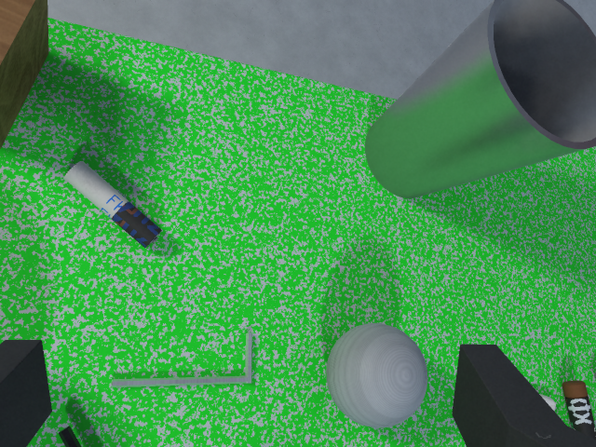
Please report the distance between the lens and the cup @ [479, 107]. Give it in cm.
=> 20.1cm
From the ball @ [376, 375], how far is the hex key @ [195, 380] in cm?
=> 7.6cm
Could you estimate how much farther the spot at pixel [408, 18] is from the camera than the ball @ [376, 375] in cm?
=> 116.1cm
